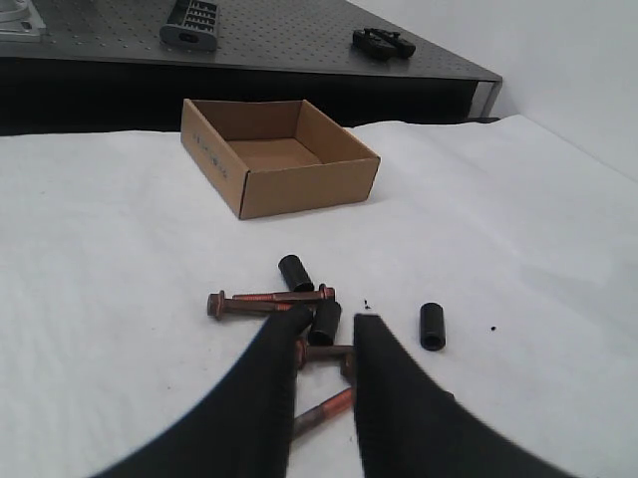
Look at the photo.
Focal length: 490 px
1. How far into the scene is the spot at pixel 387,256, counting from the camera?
Around 436mm
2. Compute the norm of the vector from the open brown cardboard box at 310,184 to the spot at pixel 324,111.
Around 291mm
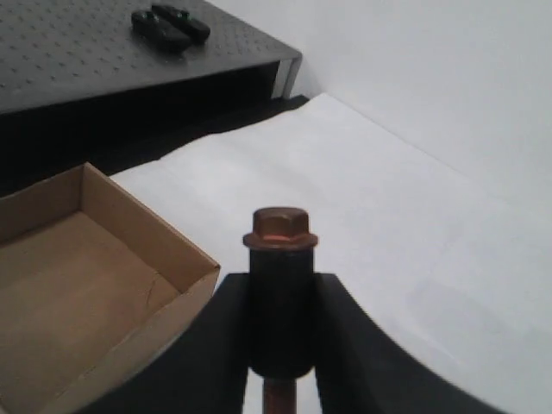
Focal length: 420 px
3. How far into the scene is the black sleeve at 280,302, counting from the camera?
Around 105mm
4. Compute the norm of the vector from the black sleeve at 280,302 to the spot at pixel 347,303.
Around 18mm
